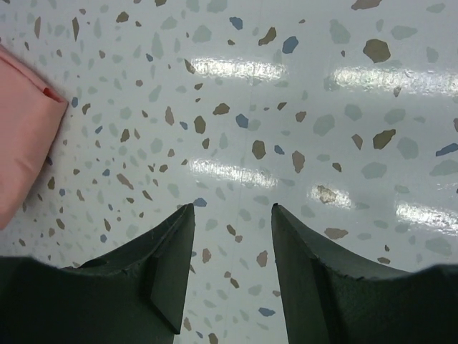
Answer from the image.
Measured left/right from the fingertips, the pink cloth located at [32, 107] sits 26.4 centimetres left.
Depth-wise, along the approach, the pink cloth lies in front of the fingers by 22.0 centimetres.
